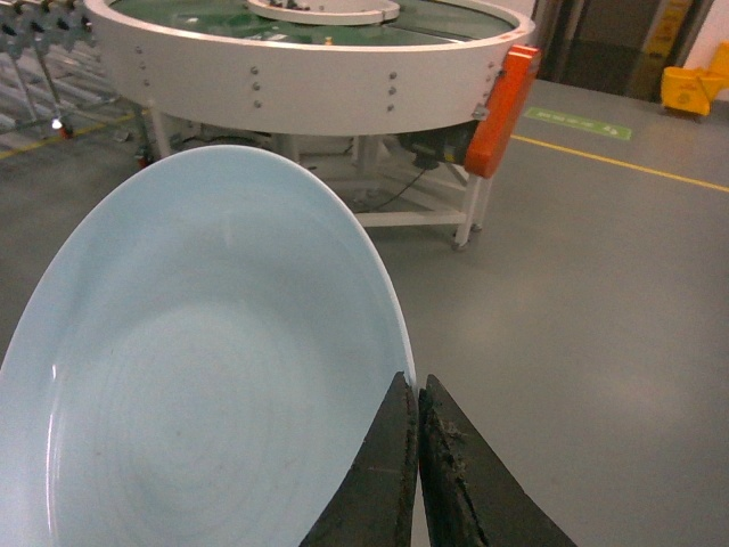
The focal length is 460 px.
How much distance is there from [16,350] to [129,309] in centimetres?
4.2

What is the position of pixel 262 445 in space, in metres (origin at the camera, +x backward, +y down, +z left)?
(-0.138, 0.049, 0.033)

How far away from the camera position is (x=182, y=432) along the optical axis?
0.15m

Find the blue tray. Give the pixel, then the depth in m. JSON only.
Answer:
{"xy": [195, 377], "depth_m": 0.158}

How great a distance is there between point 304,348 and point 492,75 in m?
1.56

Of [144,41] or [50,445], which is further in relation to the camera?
[144,41]

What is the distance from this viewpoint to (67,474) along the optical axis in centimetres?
16.1

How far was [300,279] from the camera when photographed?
0.15 meters

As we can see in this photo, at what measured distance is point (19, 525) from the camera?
0.15 metres

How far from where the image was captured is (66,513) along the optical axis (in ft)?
0.51

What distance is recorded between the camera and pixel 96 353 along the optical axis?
0.572ft

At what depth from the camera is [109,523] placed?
0.15 m

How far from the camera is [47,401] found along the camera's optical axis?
17.1 cm

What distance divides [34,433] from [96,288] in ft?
0.18

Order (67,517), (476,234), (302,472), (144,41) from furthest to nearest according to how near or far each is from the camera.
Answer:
(476,234) → (144,41) → (67,517) → (302,472)

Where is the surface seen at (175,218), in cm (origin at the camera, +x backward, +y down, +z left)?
(-16.9, -2.4, 7.3)

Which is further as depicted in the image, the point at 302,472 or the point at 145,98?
the point at 145,98

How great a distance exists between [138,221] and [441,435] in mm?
144
